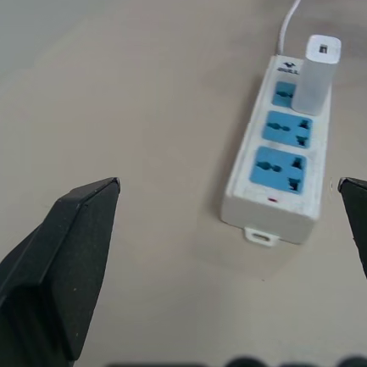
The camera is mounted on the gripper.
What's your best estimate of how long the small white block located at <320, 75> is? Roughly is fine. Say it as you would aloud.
Fifty-six millimetres.
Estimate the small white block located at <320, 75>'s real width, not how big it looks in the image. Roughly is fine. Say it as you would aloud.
Twenty-two millimetres.
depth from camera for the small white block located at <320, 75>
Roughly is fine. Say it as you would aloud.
Two hundred twenty-four millimetres.
